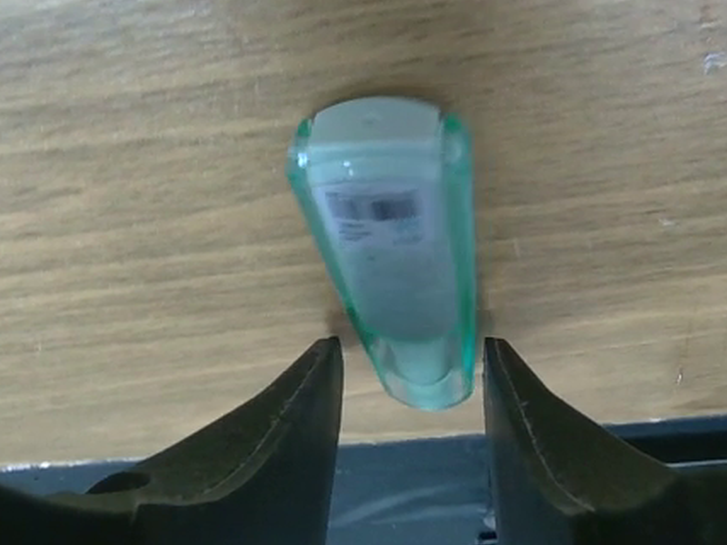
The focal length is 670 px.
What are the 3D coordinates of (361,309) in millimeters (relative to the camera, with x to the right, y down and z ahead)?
(0, 7, 124)

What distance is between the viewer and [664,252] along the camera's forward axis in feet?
0.409

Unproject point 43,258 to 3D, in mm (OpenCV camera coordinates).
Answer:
(-61, -3, 136)

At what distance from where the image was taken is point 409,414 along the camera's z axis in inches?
7.29

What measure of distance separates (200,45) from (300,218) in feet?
0.121

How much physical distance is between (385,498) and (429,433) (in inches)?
2.10

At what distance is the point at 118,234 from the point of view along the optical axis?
0.422 ft

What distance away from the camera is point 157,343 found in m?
0.160

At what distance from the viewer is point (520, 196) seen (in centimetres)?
11.5

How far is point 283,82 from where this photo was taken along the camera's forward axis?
9.9cm

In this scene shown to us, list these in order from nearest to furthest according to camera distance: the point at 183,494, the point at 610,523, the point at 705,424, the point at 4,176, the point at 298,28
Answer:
the point at 610,523 → the point at 183,494 → the point at 298,28 → the point at 4,176 → the point at 705,424

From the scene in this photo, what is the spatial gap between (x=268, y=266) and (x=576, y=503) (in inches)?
3.43

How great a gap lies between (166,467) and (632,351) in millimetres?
113

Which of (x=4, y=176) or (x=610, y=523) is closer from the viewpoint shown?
(x=610, y=523)

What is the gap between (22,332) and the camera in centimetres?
15.8

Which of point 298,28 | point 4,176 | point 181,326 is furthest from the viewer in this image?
point 181,326

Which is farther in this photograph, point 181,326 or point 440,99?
point 181,326

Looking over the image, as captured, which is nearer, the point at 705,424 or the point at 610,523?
the point at 610,523

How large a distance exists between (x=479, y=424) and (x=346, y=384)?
0.044 meters

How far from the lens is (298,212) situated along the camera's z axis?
12.1 cm

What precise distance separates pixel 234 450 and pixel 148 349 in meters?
0.081

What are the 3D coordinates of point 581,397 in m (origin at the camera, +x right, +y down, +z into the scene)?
(0.058, 0.033, 0.173)

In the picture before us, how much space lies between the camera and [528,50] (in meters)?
0.092
